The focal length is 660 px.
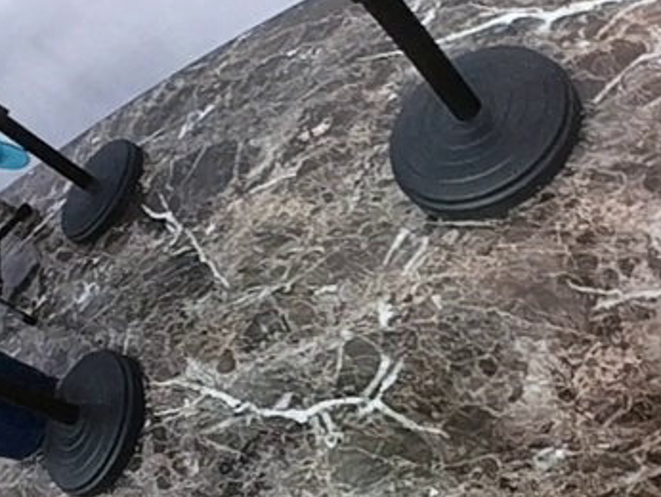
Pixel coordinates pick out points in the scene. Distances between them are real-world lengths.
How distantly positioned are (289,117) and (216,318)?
16.0 cm

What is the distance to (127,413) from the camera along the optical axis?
0.416 meters

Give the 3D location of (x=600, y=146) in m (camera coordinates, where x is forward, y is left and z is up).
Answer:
(0.308, -0.134, 0.054)

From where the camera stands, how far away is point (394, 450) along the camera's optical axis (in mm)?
299

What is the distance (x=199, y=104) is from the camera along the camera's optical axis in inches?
22.89

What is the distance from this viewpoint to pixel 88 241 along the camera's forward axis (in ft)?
1.921

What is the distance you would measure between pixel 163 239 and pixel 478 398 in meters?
0.310

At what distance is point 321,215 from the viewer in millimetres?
407

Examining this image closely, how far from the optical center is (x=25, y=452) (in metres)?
0.488

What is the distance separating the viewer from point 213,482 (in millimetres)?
358

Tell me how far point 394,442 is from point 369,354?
5.1 centimetres

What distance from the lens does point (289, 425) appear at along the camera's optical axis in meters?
0.344

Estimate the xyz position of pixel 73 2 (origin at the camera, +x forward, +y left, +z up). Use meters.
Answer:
(0.604, 0.258, 0.255)

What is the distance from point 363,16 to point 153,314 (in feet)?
0.906

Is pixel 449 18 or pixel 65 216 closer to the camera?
pixel 449 18

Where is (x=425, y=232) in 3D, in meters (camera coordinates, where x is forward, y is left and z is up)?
(0.350, -0.051, 0.009)

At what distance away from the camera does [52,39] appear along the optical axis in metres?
0.645

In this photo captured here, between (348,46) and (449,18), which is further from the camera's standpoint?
(348,46)

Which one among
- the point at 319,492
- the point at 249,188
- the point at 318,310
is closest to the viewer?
the point at 319,492

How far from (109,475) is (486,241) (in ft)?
0.943

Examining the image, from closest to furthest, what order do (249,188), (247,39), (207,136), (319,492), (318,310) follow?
(319,492) < (318,310) < (249,188) < (207,136) < (247,39)

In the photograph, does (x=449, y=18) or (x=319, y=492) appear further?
(x=449, y=18)

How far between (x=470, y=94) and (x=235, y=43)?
332 millimetres
